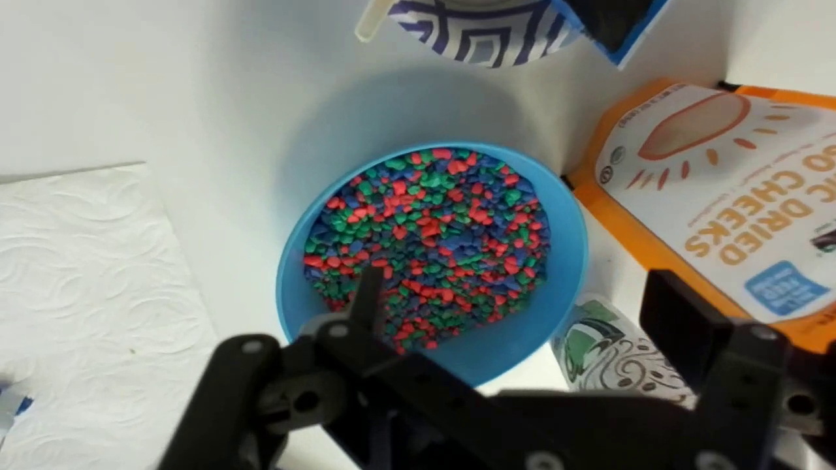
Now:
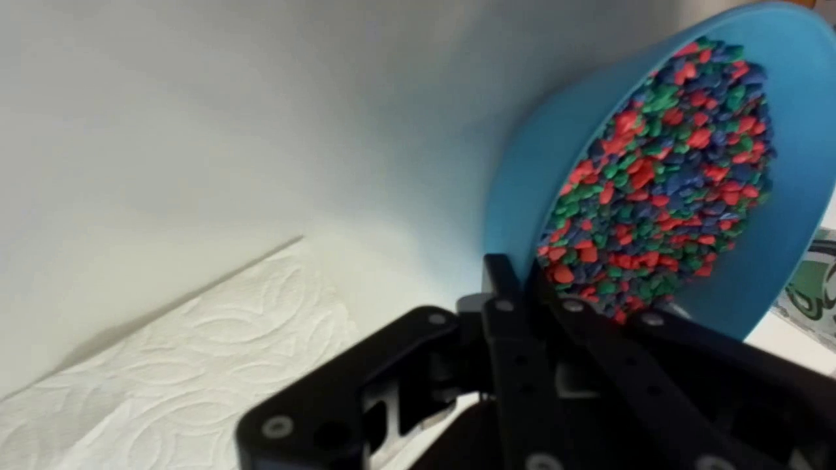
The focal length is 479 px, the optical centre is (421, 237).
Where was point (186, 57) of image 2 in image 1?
[76, 20]
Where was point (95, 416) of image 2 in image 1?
out of view
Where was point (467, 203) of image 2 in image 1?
[283, 182]
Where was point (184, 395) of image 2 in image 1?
[37, 238]
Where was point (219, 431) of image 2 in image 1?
[58, 275]
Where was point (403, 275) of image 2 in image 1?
[223, 217]
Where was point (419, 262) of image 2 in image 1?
[237, 212]
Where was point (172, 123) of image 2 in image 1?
[59, 57]
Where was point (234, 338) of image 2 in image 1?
[81, 213]
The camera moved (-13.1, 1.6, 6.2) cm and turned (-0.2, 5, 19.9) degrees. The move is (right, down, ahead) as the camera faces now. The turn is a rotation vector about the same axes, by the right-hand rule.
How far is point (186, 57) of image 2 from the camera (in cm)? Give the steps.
In image 1: (76, 20)
Lens distortion: small
Without the rotation = (76, 20) rotated by (0.2, -5, -19.9) degrees = (-52, 149)
Parallax in x = -52 - 186 = -238 px
Pixels from centre = -52 - 421 = -473 px
Depth = (focal length * move right - pixels from centre * move ahead) / parallax = (479 * (-13.1) - (-473) * 6.2) / (-238) = (-6274.9 - (-2932.6)) / (-238) = -3342.3 / (-238) = 14.0 cm
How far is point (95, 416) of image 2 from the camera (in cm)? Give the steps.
In image 1: out of view, so can't triangulate
Depth: about 17.1 cm
